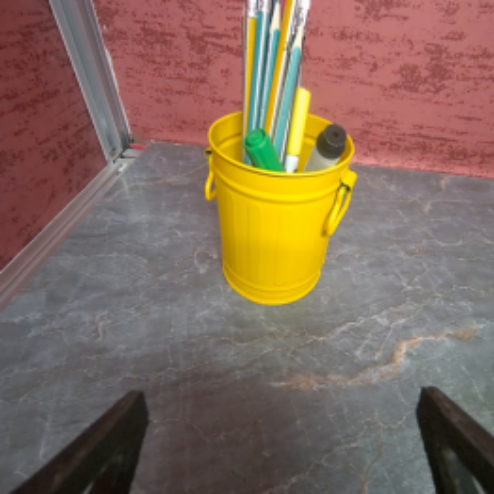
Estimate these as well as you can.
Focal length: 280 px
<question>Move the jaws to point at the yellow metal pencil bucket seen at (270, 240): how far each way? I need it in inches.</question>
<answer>Move the gripper 0.3 in to the left and 0.3 in up.</answer>
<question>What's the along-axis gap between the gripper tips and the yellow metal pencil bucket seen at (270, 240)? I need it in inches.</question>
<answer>4.1 in along the approach axis.</answer>
